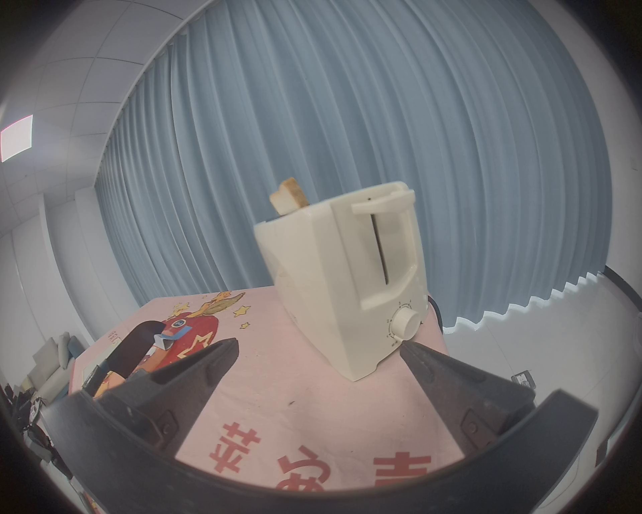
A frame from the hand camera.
Estimate depth: the toaster at pixel column 341, row 288. Reply in plain English.
Around 0.117 meters.
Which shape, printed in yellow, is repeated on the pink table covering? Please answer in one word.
Stars
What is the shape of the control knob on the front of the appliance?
The control knob is round.
Tell me the distance from the viewpoint to the knob at pixel column 404, row 322. Reply in plain English.
Looks like 0.135 meters.
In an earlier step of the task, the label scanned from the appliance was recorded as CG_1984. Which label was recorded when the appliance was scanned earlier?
The label CG_1984
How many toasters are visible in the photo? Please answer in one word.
One
